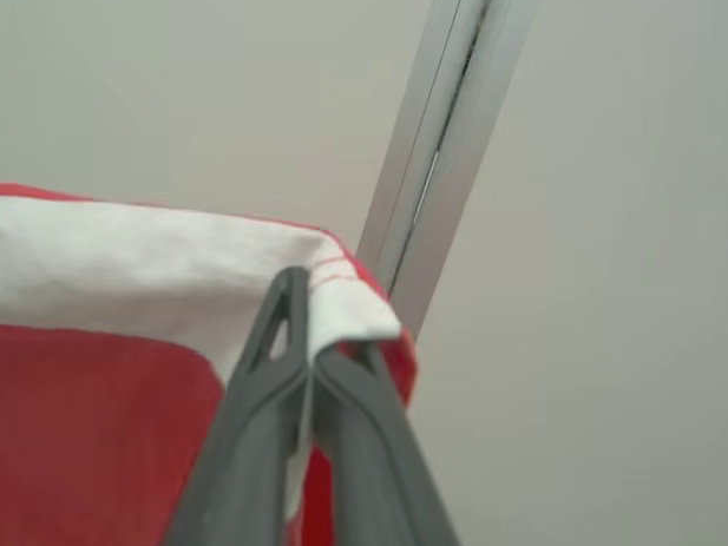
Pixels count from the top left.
From this vantage point, how far off is the spot at 642,282? (in centimetres) Answer in JSON.
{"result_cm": 44.7}
How far is the spot at 248,296 located from the spot at 658,52? (in centimetres) Answer in JSON.
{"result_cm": 39.9}
which one closer to camera, the spot at 84,37 or the spot at 248,296? Answer in JSON.
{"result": "spot at 248,296"}
Less than 90 centimeters from the camera: is that where the spot at 653,186 is? Answer in JSON.
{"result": true}
How much is the distance from the spot at 84,37 to the spot at 653,186? (in centimetres) Answer in JSON.
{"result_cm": 49.3}
Please tell me the depth of the spot at 725,184 as seen from the camera. (in centimetres) Answer in JSON.
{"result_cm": 42.1}
Next, the distance between the spot at 725,184 and the spot at 676,11. (in centimetres) Answer in JSON.
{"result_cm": 12.5}
Distance of the spot at 676,11 from the lens? (in centimetres) Answer in JSON.
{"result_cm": 40.6}
